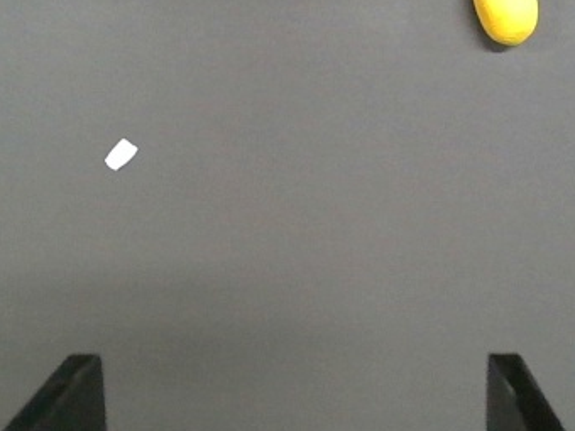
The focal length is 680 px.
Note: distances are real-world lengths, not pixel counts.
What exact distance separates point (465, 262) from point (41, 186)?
1.242ft

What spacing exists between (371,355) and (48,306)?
11.50 inches

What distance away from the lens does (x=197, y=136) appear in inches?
22.96

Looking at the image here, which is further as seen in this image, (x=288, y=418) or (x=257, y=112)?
(x=288, y=418)

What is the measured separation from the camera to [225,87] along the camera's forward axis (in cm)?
57.2

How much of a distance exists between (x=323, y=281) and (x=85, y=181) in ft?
0.743

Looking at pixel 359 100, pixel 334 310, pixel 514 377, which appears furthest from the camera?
pixel 334 310

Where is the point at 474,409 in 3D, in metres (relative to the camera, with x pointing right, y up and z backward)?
(0.177, -0.182, -0.649)

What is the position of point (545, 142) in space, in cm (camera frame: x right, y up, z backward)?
(22.4, 6.2, -56.7)

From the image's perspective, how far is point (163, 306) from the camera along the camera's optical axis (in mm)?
622

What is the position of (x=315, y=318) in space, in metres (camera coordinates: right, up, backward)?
(0.026, -0.092, -0.618)

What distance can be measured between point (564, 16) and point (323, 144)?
0.762ft

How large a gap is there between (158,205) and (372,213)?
188 millimetres

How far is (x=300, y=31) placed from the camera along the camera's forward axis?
55.8 cm

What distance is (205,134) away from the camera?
582 millimetres

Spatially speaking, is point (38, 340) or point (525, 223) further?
point (38, 340)

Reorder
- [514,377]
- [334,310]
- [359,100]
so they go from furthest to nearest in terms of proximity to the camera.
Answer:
[334,310]
[359,100]
[514,377]

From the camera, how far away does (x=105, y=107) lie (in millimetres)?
582

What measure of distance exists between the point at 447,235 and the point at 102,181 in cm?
30.6

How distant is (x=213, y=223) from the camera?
1.971 feet

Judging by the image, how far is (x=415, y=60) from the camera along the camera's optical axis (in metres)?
0.557

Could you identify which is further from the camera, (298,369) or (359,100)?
(298,369)

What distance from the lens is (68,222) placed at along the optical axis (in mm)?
608
